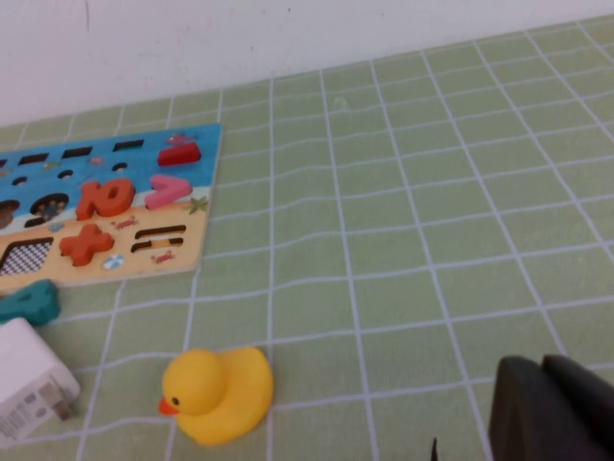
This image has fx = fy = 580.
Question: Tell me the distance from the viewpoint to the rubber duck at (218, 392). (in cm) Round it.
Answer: Along the camera's viewing axis, the rubber duck at (218, 392) is 27 cm out.

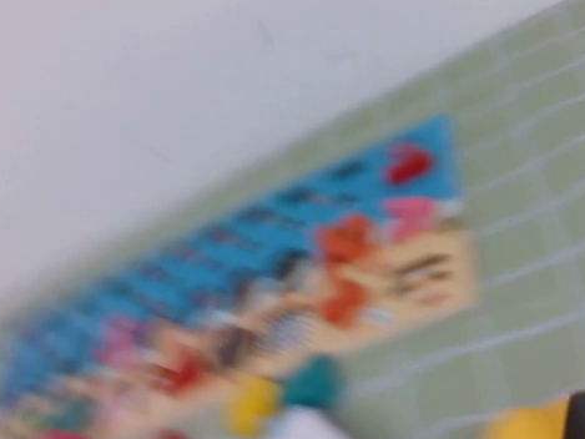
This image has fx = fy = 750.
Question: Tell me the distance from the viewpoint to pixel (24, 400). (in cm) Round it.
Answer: Along the camera's viewing axis, pixel (24, 400) is 58 cm out.

